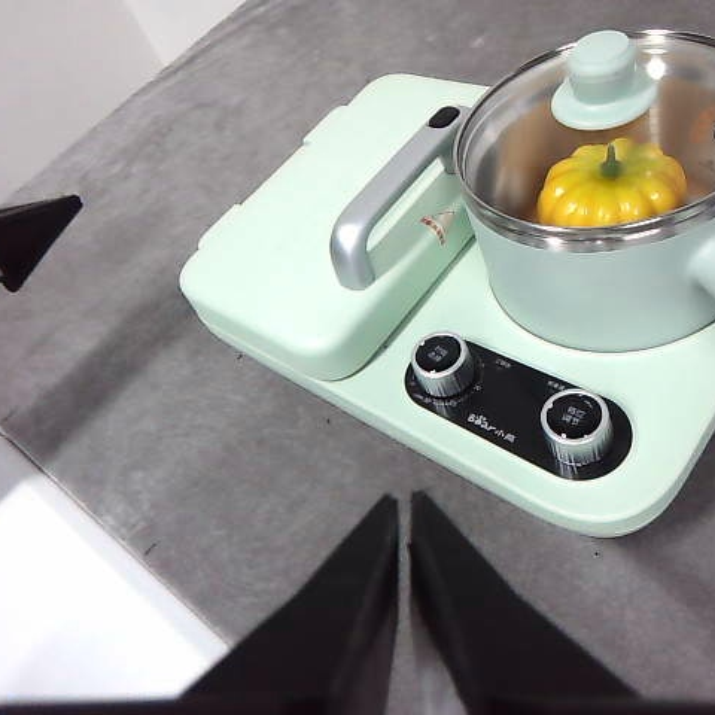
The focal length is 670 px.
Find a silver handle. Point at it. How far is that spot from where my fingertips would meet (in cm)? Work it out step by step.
Where the fingertips would meet: pixel (406, 516), depth ≈ 12.3 cm
Silver handle: pixel (429, 145), depth ≈ 40.8 cm
Ahead = object depth - fingertip depth = 40.8 - 12.3 = 28.5 cm
Right of the fingertips ≈ 1.7 cm
Down from the fingertips ≈ -15.7 cm
Straight-line distance = √(ahead² + right² + down²) = √(28.5² + 1.7² + (-15.7)²) = 32.6 cm
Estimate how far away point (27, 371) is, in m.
0.60
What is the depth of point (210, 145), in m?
0.74
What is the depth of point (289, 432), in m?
0.47
